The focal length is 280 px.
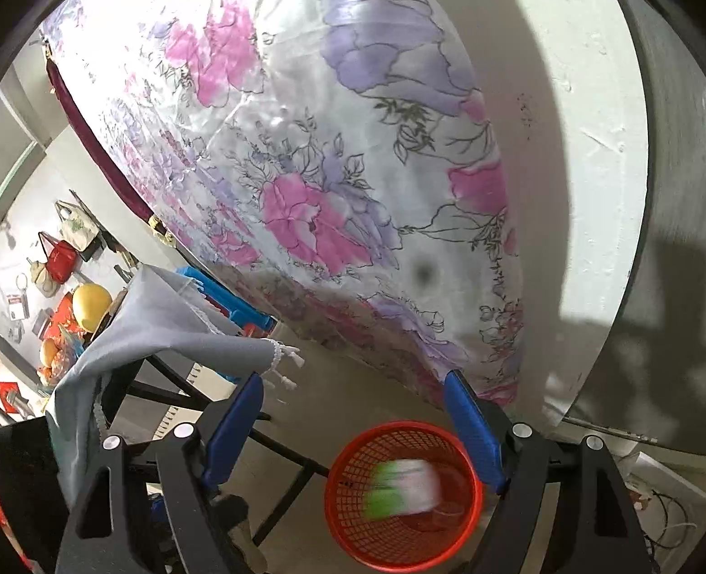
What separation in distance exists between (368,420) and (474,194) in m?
0.842

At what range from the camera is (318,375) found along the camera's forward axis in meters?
1.036

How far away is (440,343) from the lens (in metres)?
0.193

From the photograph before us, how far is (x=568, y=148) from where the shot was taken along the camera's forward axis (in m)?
0.106

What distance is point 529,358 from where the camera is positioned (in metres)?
0.298

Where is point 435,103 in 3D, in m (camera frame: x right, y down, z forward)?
(0.027, -0.062, 0.076)

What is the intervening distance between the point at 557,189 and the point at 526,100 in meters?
0.059

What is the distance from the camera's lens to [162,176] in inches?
13.34

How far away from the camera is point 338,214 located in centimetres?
17.3

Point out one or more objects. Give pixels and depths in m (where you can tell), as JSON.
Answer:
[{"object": "green wrapper", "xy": [401, 489]}, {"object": "basket", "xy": [353, 527], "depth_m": 0.281}, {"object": "table", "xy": [140, 328], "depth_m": 0.180}]

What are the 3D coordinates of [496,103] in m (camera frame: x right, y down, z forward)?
(0.076, -0.100, 0.112)

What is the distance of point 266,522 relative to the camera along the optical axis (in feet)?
1.734

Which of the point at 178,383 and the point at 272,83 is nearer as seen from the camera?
the point at 272,83

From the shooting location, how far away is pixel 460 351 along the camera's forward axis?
186 mm

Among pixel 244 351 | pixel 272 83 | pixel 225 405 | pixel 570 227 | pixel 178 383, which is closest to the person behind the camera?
pixel 225 405

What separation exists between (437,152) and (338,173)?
57 mm

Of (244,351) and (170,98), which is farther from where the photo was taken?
(244,351)

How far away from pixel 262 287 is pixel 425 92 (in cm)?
49.7
